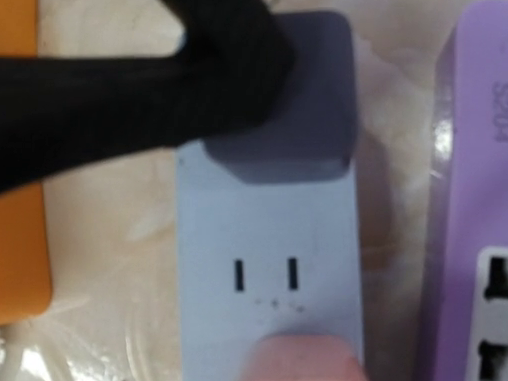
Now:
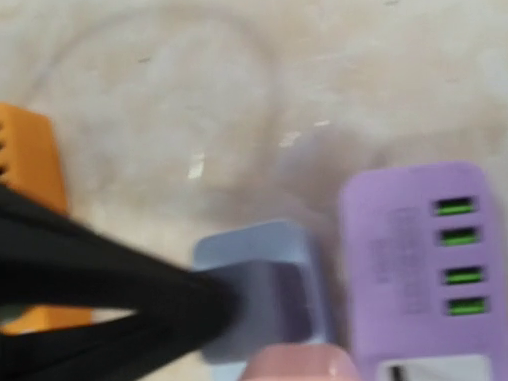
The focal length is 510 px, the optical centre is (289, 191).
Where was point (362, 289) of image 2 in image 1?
[471, 145]
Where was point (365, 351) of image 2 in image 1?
[462, 230]
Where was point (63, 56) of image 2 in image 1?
out of view
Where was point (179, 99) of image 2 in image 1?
out of view
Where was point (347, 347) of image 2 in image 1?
[399, 236]
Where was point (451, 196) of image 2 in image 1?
out of view
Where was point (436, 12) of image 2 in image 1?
out of view
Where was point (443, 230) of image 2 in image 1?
out of view
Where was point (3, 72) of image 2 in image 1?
out of view
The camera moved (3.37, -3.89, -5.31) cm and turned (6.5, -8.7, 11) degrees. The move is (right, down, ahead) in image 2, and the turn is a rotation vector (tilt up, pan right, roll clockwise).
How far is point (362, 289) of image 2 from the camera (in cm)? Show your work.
Same point in image 1: (471, 145)
Lens distortion: too large to triangulate
Depth by eye: about 16.0 cm
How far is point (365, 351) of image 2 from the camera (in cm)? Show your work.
Same point in image 1: (462, 230)
Lens distortion: too large to triangulate
Depth by eye: about 15.7 cm
